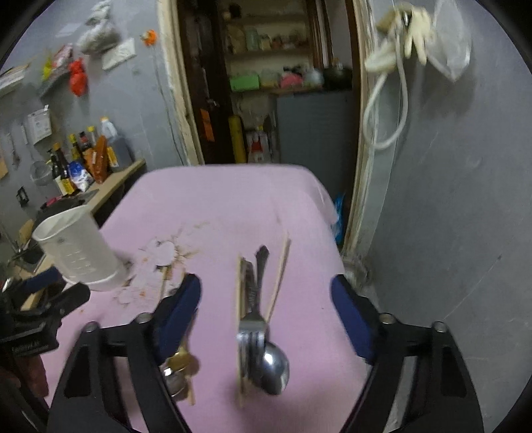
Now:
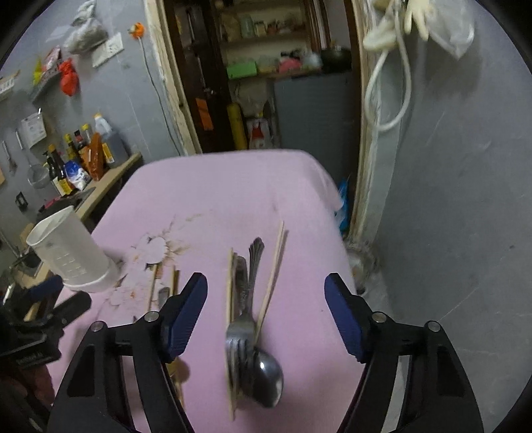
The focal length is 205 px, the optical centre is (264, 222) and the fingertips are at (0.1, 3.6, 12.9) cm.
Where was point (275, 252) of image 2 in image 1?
[280, 259]
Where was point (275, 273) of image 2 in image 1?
[280, 278]
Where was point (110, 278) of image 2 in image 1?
[118, 277]
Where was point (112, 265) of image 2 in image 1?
[120, 266]
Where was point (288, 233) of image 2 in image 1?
[291, 242]
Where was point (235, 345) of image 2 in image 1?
[246, 338]
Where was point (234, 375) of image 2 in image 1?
[245, 366]
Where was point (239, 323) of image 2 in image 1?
[249, 319]
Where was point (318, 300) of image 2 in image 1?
[320, 304]
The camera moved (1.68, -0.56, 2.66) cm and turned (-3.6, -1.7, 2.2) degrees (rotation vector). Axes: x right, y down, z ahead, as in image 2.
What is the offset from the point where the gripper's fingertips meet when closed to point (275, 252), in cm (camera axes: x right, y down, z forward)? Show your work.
Same point in image 1: (280, 259)
Lens distortion: small
Corrected for the turn = (280, 259) rotated by (3.6, 1.7, -2.2) degrees = (287, 245)
Shift in x = 287 − 275 = 12 px
Pixels from centre = 287 − 264 = 23 px
Depth = (focal length × move right − pixels from centre × move ahead) ÷ shift = (205 × 1.68 − 23 × 2.66) ÷ 12 = (344.4 − 61.18) ÷ 12 = 283.22 ÷ 12 = 23.6 cm
Right of the camera = (x − centre x) × depth ÷ focal length = (275 − 264) × 23.6 ÷ 205 = 1.3 cm
Down from the camera = (y − centre y) × depth ÷ focal length = (252 − 222) × 23.6 ÷ 205 = 3.5 cm
From the fingertips = (right, down, depth) − fingertips = (1.3, 3.5, 23.6) − (0.1, 3.6, 12.9) = (1.2, -0.1, 10.7) cm
Between the fingers? no
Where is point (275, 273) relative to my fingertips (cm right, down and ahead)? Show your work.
Same point in image 1: (280, 278)
Lens distortion: too large to triangulate
Depth by eye ≈ 21.8 cm
Right of the camera ≈ 1.2 cm
Down from the camera ≈ 5.6 cm
From the fingertips = (right, down, depth) − fingertips = (1.2, 5.6, 21.8) − (0.1, 3.6, 12.9) = (1.1, 2.0, 8.9) cm
Between the fingers? no
